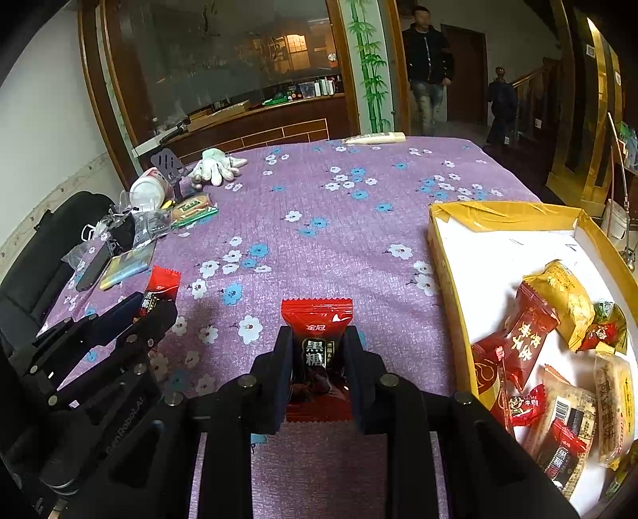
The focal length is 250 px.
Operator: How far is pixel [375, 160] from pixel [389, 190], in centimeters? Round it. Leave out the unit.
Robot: 12
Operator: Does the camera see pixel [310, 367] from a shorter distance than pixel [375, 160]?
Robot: Yes
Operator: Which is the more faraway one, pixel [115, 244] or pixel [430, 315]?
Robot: pixel [115, 244]
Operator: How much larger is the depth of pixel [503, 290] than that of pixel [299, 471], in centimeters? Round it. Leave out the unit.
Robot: 6
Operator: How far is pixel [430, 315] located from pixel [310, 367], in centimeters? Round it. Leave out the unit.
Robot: 12
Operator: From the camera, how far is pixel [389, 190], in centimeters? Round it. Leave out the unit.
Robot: 33
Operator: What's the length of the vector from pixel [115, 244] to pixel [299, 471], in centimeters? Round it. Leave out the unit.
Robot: 45
